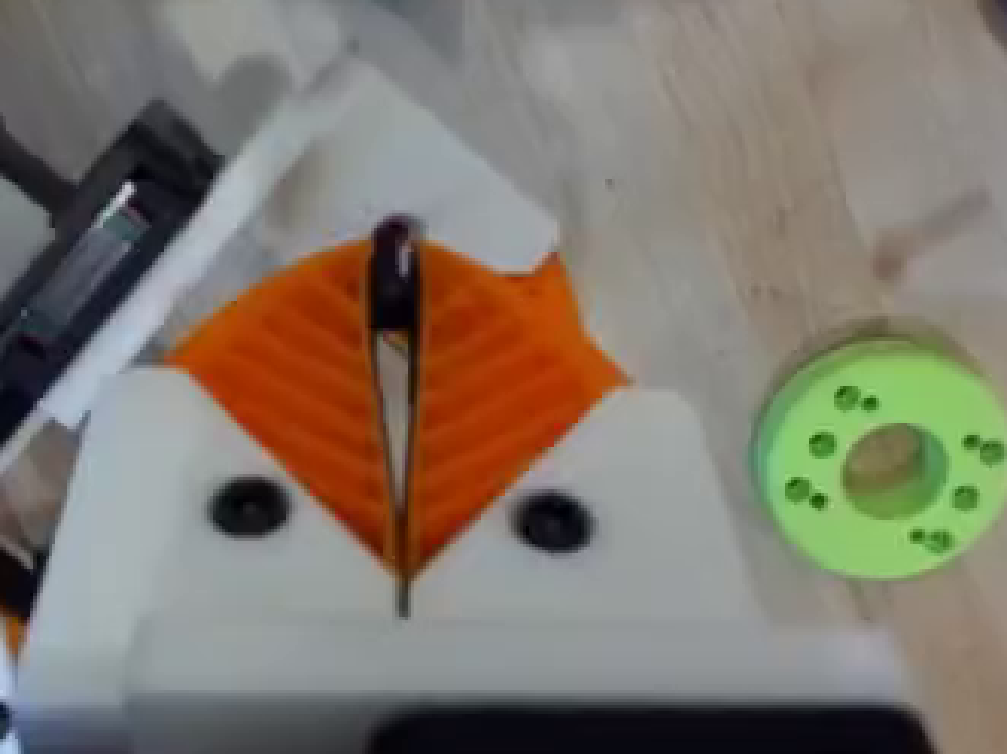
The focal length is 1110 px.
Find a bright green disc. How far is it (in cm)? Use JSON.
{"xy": [883, 527], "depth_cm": 40.1}
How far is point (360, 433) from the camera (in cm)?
13.6
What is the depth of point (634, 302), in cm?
40.1
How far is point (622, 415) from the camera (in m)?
0.14
